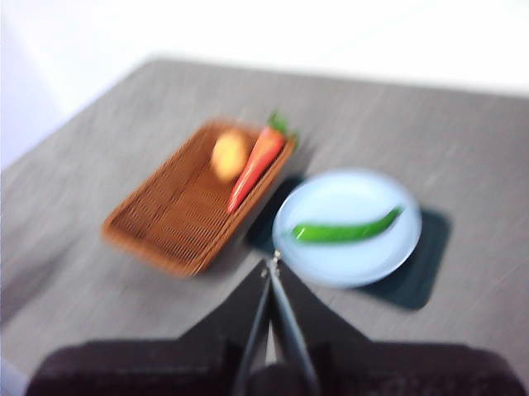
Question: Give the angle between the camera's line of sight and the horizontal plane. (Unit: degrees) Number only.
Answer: 47

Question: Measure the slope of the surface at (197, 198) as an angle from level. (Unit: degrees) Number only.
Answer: 1

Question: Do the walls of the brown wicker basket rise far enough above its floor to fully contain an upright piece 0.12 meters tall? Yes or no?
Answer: no

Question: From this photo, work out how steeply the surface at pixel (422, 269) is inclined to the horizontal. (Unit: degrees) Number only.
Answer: 4

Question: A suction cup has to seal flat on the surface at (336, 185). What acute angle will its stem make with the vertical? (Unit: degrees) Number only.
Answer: 31

